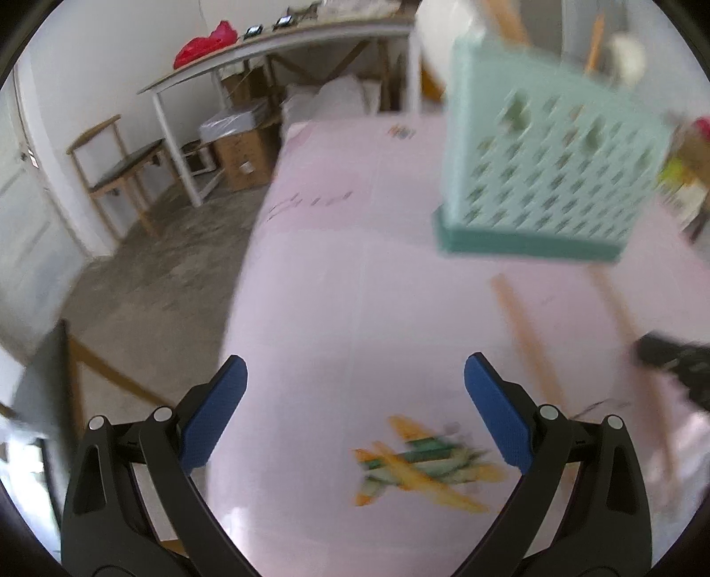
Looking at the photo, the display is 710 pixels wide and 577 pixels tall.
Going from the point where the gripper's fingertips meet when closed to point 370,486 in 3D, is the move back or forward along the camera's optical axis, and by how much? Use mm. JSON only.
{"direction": "back", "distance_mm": 24}

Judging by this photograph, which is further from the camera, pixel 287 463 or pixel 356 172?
pixel 356 172

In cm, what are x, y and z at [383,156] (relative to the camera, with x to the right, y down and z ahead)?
(3.4, -15.9, 31.9)

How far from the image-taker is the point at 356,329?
16.7 centimetres

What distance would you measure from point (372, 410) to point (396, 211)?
17.4cm

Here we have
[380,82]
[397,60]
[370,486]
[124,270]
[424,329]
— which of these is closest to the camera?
[370,486]

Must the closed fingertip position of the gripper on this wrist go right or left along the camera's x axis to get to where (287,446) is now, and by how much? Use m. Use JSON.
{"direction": "left", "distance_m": 0.036}

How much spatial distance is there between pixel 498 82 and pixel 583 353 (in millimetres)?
176

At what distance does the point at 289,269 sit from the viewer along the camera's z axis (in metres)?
0.204

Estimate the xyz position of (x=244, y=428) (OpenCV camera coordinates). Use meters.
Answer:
(-0.063, 0.083, 0.129)

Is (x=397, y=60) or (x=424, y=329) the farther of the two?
(x=397, y=60)

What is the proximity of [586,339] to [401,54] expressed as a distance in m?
1.986

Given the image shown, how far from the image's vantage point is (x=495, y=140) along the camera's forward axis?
4.90 inches

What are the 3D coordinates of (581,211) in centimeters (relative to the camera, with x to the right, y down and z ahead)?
(16.6, -5.2, 14.5)

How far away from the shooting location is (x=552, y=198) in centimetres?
14.4

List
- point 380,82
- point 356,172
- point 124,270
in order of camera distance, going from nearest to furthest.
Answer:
point 356,172
point 124,270
point 380,82

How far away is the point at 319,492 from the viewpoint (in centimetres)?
10.5

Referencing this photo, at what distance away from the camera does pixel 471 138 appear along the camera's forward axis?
0.417 ft

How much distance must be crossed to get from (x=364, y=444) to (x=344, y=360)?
5.1 cm

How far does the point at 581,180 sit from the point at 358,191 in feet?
0.677

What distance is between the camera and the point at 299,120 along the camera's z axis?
3.790 feet

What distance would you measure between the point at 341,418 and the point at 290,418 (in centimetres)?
2.8

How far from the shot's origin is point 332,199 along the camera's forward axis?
10.28 inches

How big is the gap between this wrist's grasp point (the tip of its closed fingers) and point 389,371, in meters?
0.029

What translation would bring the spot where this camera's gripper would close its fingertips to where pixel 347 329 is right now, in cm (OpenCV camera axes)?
(-0.6, -0.6, 3.7)

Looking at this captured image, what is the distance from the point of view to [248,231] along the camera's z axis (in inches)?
40.15

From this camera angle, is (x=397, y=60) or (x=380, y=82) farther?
(x=397, y=60)
